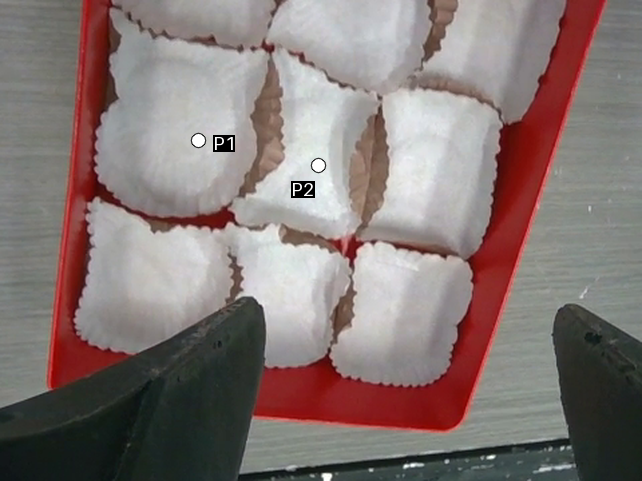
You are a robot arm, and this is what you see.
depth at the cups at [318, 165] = 29.2 centimeters
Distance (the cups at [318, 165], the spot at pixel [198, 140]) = 5.9 centimeters
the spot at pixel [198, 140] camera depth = 29.4 centimeters
